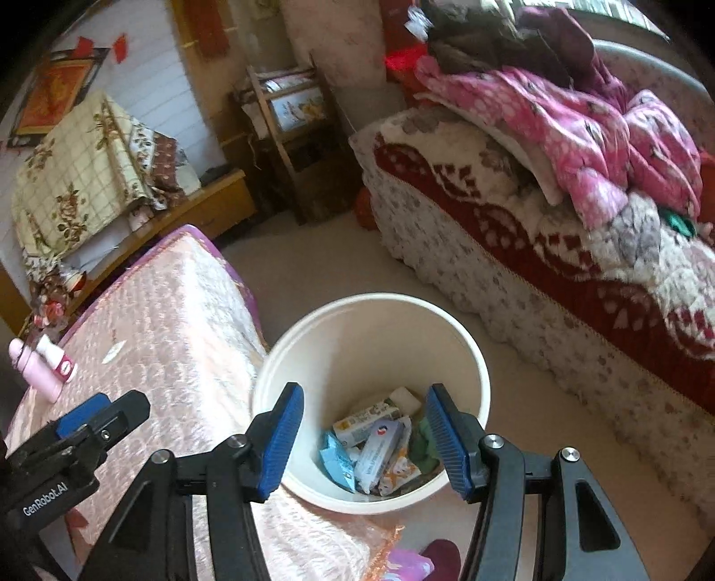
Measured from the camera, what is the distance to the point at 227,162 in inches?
52.76

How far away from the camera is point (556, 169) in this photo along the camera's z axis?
0.979 ft

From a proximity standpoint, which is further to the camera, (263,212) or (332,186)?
(263,212)

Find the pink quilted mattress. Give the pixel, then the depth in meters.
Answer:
(179, 322), 0.300 meters

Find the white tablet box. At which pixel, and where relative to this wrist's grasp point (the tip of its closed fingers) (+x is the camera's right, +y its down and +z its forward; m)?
(380, 452), offset (0.027, 0.173, 0.253)

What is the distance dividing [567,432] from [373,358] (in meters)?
0.502

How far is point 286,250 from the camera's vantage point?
1.264 metres

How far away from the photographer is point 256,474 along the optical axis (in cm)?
6.4

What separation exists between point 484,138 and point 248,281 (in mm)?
1081

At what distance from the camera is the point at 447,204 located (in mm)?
495

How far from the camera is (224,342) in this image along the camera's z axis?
1.082 feet

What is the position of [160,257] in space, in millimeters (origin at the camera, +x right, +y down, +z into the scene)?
(-476, -136, 511)

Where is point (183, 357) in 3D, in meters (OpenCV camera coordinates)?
(-0.197, 0.047, 0.254)

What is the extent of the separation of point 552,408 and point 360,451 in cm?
46.3

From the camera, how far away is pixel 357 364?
0.440 m

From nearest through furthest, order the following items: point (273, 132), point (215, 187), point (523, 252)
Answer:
point (523, 252) < point (273, 132) < point (215, 187)

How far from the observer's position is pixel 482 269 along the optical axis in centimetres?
53.4

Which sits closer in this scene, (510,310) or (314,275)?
(510,310)

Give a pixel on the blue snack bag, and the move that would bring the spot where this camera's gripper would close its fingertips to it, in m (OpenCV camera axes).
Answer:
(336, 461), offset (-0.035, 0.157, 0.197)

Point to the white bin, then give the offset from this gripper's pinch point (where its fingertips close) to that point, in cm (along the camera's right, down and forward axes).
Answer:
[478,358], offset (12.2, 0.9, 13.9)

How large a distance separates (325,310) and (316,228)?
107.7 centimetres
